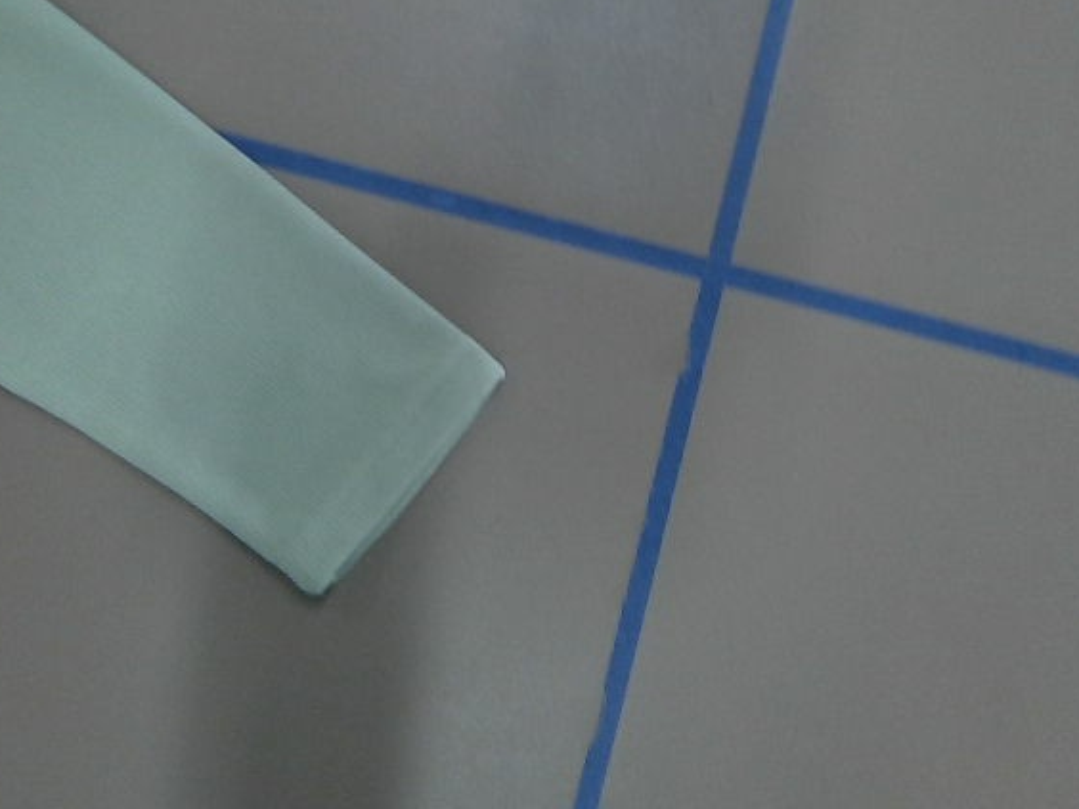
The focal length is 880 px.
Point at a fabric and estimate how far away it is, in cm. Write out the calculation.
Pixel: (274, 316)
Opposite edges: (15, 393), (215, 134)
Size in pixels = √((215 − 15)² + (393 − 134)²) = 327 px
Real size ≈ 13.7 cm
Depth = focal length × real size / size in pixels = 880 × 13.7 / 327 = 36.9 cm
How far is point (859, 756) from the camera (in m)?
0.378
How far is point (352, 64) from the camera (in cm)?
38.2
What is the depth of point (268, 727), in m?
0.371
